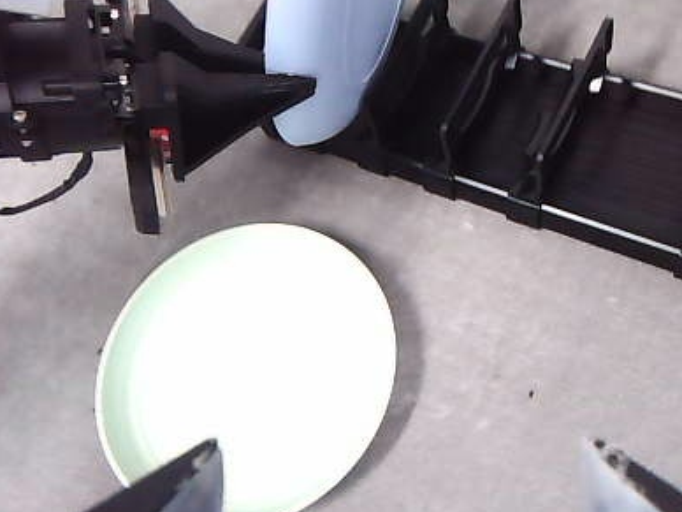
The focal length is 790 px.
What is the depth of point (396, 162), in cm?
53.4
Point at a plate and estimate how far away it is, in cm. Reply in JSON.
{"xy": [255, 343], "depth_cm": 52.7}
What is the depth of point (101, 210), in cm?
60.1
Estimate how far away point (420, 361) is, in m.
0.50
